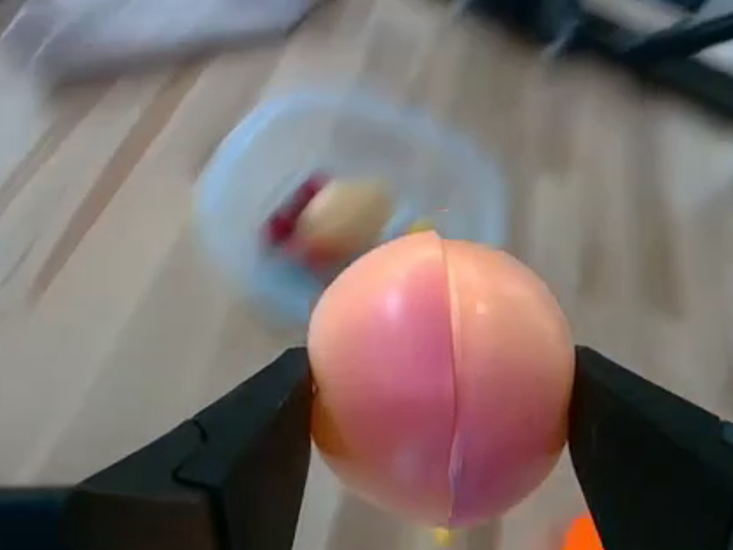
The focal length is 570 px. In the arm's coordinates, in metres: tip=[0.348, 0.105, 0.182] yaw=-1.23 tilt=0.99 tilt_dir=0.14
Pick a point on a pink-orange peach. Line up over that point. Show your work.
Pink-orange peach: pixel (440, 350)
Where the gripper would land: (448, 378)
Offset right in the picture: about -0.009 m
Offset up in the picture: about -0.004 m
Picture right, in the arm's axes = (cos(yaw), sin(yaw)) = (cos(-1.23), sin(-1.23)) = (0.334, -0.942)
Picture up, in the arm's axes = (-sin(yaw), cos(yaw)) = (0.942, 0.334)
Move = offset right * picture right + offset up * picture up = -0.009 * (0.334, -0.942) + (-0.004) * (0.942, 0.334) = (-0.007, 0.007) m
Target = tip + move = (0.348, 0.105) + (-0.007, 0.007) = (0.341, 0.112) m
Distance to move = sqrt((-0.007)^2 + 0.007^2) = 0.010 m
Lined up to begin with (within 0.02 m)? 0.010 < 0.02, so yes
